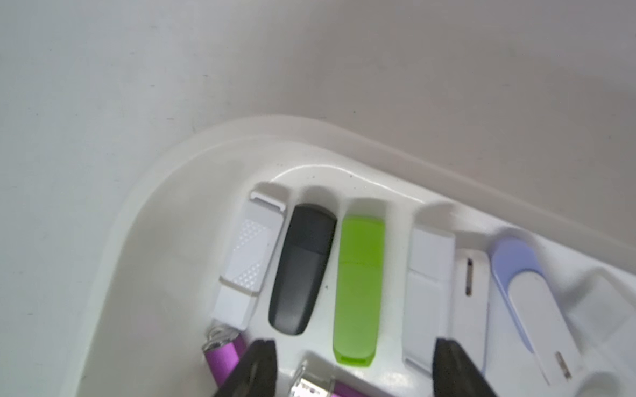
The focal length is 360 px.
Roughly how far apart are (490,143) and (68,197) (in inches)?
7.29

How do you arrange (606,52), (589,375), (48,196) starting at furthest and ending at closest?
(48,196) → (589,375) → (606,52)

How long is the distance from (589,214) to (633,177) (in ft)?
0.07

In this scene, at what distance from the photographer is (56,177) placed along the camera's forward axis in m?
0.17

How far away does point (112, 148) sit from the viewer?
0.537 ft

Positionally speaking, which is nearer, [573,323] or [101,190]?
[573,323]

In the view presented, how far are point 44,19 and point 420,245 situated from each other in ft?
0.60

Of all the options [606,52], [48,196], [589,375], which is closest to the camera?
[606,52]

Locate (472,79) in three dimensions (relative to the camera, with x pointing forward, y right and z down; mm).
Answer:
(137, 62, -45)

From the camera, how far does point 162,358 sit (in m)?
0.18

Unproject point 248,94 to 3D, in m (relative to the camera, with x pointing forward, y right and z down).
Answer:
(0.150, -0.028, -0.041)

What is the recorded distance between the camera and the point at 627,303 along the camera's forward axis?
14.3cm

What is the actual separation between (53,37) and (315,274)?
0.486ft

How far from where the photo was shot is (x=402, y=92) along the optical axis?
14.1 centimetres

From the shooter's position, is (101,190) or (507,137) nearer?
(507,137)

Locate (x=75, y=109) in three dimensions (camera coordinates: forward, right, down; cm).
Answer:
(16.3, -10.6, -3.8)

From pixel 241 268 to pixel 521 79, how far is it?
0.445 ft

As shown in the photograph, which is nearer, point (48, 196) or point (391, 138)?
point (391, 138)

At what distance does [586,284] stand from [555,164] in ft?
0.16

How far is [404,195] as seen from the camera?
0.15 meters

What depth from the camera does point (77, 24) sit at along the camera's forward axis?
0.16 meters

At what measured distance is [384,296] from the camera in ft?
0.51

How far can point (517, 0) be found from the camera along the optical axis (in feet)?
0.42
